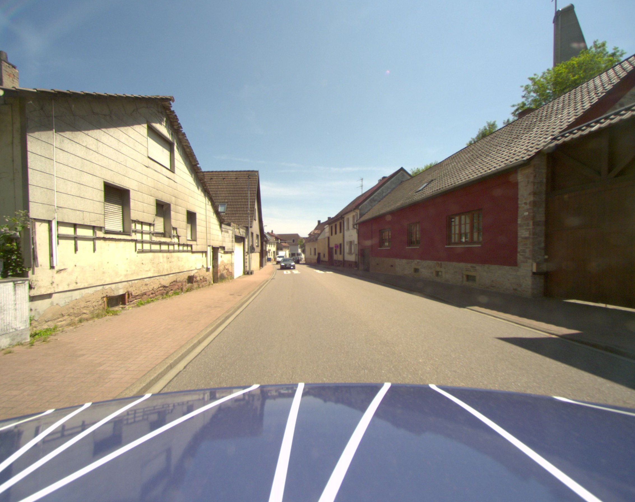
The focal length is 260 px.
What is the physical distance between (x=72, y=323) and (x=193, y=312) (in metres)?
2.56

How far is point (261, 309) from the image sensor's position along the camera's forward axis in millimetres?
7914

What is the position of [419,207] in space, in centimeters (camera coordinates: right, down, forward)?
(576, -245, 1509)

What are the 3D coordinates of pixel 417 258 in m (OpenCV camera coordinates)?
(5.79, 0.42, 15.49)

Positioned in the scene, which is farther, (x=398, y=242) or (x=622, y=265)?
(x=398, y=242)

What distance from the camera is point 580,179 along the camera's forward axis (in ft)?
25.9

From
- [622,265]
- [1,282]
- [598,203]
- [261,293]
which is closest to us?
[1,282]

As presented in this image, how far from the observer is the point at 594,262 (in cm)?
741

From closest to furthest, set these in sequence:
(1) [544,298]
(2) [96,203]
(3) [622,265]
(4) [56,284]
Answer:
(4) [56,284] → (2) [96,203] → (3) [622,265] → (1) [544,298]

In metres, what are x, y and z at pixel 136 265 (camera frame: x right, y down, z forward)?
(-5.20, 0.41, 6.97)

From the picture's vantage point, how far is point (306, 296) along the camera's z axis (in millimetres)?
10194

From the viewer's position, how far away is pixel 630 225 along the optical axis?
670 centimetres

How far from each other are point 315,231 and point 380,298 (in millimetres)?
44159

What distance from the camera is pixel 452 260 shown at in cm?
1244

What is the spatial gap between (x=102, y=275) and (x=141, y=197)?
2.60 m

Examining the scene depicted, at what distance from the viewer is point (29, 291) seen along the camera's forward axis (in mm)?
4080

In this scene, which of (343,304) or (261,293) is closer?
(343,304)

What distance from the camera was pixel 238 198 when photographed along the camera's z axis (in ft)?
74.5

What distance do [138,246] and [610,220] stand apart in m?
12.7

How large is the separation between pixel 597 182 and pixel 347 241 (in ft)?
75.2

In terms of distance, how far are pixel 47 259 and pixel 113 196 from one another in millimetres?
2502

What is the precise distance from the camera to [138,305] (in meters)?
6.95

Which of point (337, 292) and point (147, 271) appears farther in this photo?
point (337, 292)
